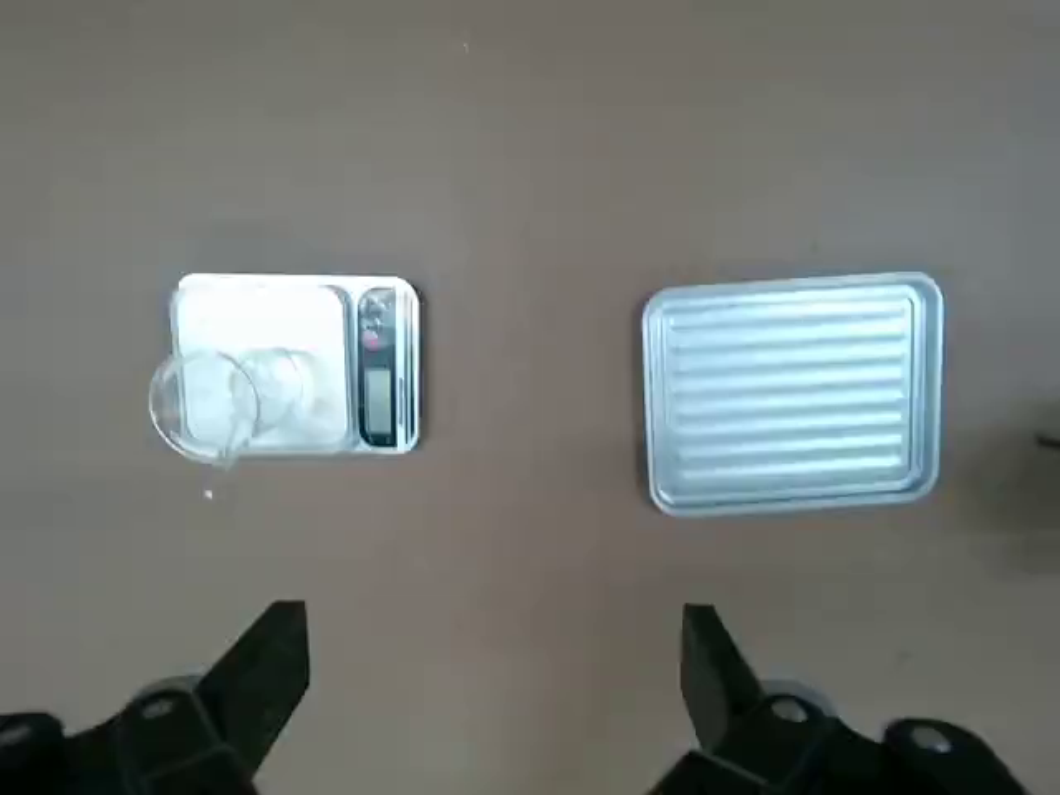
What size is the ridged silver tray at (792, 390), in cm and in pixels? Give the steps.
Real size ≈ 25.8 cm
Edges: (645, 404), (941, 385)
Size in the image = √((941 - 645)² + (404 - 385)²) = 297 px
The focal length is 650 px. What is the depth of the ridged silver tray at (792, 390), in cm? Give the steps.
Distance = focal length · real size / size in the image = 650 · 25.8 / 297 = 56.5 cm
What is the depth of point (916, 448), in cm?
56.9
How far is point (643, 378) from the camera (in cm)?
56.4
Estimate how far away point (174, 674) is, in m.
0.601
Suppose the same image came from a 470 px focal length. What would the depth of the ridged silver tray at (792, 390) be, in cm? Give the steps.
Distance = focal length · real size / size in the image = 470 · 25.8 / 297 = 40.8 cm
